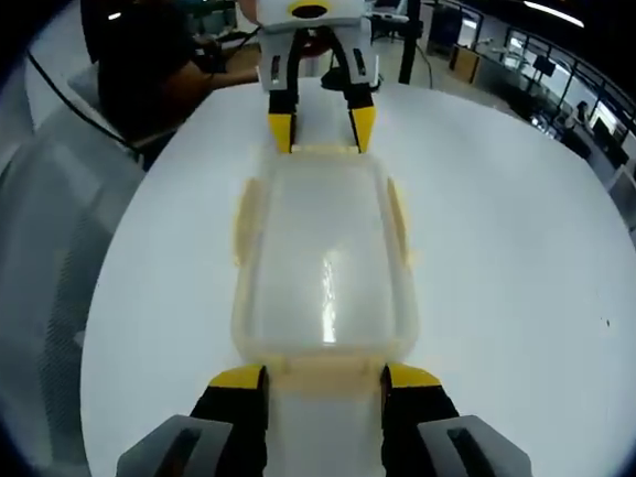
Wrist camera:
Could you check which is nearer to the camera, the spot at pixel (386,273) or the spot at pixel (379,430)?
=> The spot at pixel (379,430).
How far does the camera sit from the spot at pixel (291,278)? Use inches.
=> 5.4in.
Could you check which is nearer to the camera, the spot at pixel (251,348) or the spot at pixel (133,244)?
=> The spot at pixel (251,348).
Is the spot at pixel (263,193) set back farther from the camera than the spot at pixel (168,294)? (Y/N)
=> Y.
distance from the spot at pixel (251,348) to the spot at pixel (379,430)? Use inches.
=> 3.4in.
how far between the spot at pixel (168,294) and the spot at pixel (263,193)
Use inches.
=> 4.4in.
